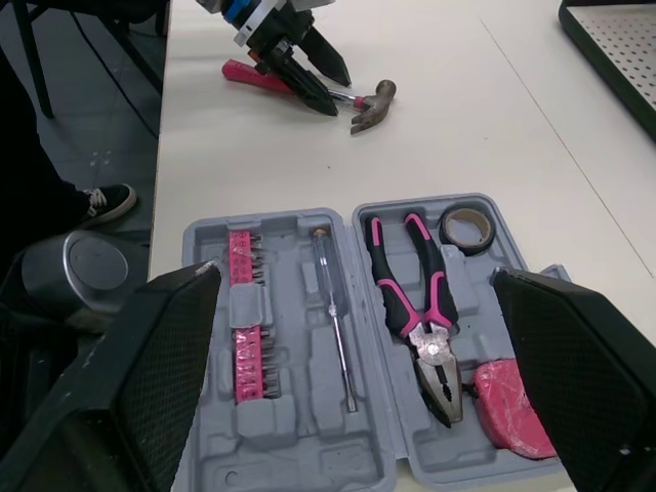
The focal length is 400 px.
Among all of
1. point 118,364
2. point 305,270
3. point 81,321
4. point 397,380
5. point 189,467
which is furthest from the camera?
point 81,321

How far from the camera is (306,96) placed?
39.6cm

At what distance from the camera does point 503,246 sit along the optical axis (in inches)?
12.23

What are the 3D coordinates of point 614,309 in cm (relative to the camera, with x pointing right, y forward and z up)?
(5.1, 7.0, -1.0)

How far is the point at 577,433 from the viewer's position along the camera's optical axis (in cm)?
7.0

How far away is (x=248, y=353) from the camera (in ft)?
0.853

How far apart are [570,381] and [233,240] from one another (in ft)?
0.879

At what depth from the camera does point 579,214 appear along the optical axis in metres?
0.352

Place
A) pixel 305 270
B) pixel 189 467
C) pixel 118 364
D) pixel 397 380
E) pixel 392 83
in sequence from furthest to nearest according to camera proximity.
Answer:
pixel 392 83 > pixel 305 270 > pixel 397 380 > pixel 189 467 > pixel 118 364

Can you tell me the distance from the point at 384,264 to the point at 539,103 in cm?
29.3

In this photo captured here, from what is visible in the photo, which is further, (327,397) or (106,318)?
(106,318)

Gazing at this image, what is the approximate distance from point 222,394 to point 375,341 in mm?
102

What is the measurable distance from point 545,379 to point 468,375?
0.656 ft

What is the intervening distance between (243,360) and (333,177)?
181mm

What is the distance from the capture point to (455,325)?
10.89 inches

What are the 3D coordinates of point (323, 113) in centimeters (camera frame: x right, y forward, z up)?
(-0.5, 40.8, 14.0)

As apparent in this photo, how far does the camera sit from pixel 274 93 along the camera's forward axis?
422 millimetres

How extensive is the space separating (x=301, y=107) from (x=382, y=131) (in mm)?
89

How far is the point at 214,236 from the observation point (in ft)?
1.043

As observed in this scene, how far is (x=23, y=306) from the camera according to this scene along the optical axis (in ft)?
1.102

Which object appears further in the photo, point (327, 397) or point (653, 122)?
point (653, 122)

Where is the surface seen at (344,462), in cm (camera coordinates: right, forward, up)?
(1.0, 23.3, -12.4)

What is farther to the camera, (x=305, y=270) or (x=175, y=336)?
(x=305, y=270)
